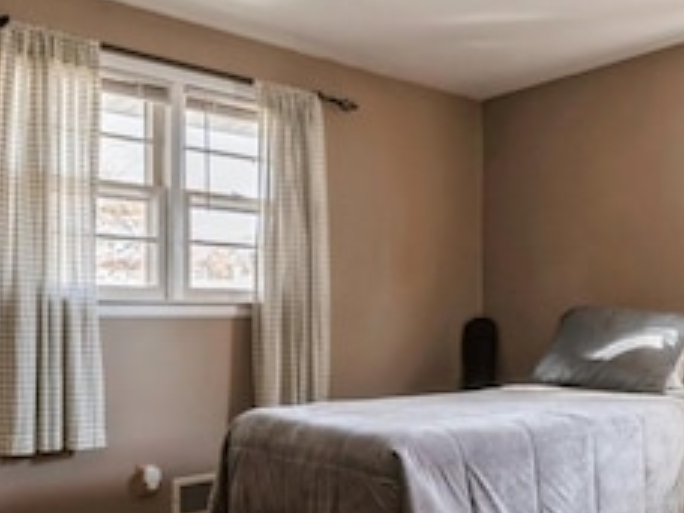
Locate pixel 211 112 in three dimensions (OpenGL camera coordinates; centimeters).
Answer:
(-55, 62, -358)

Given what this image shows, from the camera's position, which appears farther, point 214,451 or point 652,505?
point 214,451

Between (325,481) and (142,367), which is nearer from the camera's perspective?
(325,481)

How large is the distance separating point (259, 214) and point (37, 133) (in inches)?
38.4

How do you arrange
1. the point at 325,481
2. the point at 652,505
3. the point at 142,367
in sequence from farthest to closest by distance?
the point at 142,367, the point at 652,505, the point at 325,481

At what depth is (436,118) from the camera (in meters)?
4.37

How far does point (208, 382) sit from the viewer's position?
11.3ft

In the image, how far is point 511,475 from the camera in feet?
7.25

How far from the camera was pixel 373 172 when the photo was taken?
407cm

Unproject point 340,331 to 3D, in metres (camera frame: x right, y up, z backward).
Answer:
(0.02, -0.39, -3.87)

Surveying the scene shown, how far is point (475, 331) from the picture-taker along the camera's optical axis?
4248 mm

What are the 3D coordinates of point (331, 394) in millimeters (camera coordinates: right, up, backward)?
(-31, -705, -3815)

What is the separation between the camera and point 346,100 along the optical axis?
157 inches

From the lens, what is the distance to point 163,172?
11.2 ft

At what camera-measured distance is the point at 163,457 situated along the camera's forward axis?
10.8ft

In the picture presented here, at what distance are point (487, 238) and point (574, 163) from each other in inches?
27.8

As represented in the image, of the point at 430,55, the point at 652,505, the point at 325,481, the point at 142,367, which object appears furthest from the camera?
the point at 430,55

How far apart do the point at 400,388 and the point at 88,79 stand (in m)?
2.10

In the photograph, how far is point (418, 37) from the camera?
3.66 m

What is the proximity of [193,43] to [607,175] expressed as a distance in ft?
6.77

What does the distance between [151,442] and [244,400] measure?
0.46m

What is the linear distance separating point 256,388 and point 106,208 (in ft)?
3.27

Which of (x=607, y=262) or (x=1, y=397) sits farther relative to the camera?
(x=607, y=262)
